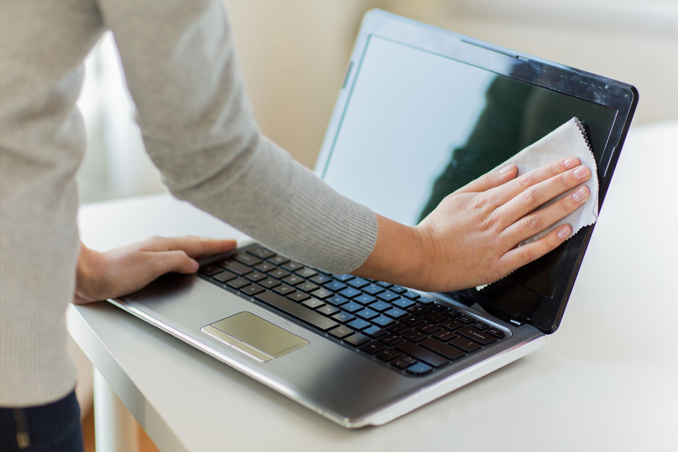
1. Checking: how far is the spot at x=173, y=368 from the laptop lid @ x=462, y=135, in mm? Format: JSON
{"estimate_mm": 389}
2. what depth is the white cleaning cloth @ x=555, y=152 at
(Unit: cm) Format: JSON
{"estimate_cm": 90.9}
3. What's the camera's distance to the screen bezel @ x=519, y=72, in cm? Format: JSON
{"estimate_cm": 96.2}
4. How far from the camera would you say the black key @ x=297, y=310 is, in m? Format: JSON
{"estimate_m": 0.895}
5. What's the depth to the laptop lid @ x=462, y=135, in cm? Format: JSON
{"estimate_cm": 100.5}
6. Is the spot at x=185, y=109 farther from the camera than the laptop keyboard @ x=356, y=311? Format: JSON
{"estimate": false}
